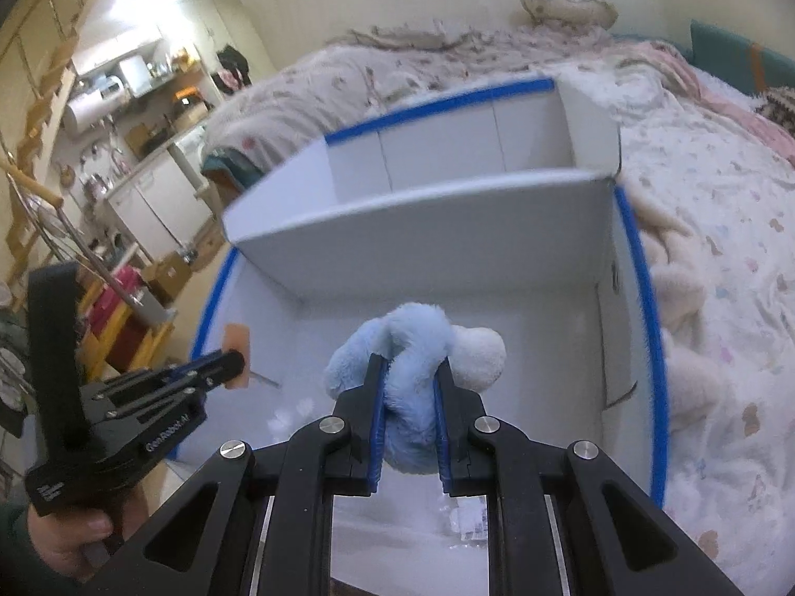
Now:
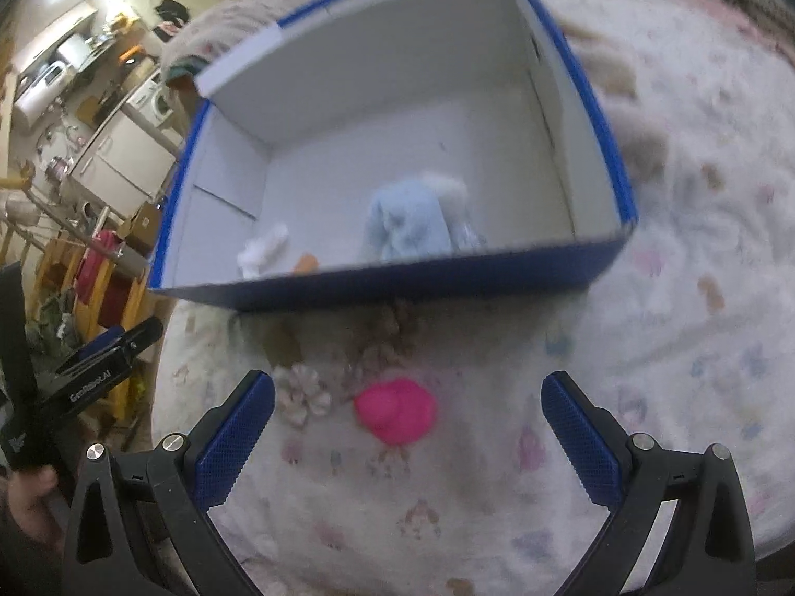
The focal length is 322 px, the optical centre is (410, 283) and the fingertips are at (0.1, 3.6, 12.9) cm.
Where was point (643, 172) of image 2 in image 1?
[686, 423]
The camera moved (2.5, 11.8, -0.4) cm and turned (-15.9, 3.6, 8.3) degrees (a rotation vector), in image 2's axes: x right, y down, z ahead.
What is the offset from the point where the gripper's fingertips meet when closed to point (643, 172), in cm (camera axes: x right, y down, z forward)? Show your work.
In image 1: (686, 423)
Lens distortion: too large to triangulate
Estimated depth ≈ 20.0 cm
Right of the camera ≈ 19.0 cm
Down from the camera ≈ -9.1 cm
Offset = (right, down, depth) − fingertips = (19.0, -9.1, 20.0) − (0.1, 3.6, 12.9) = (18.9, -12.7, 7.1) cm
Between the fingers? no
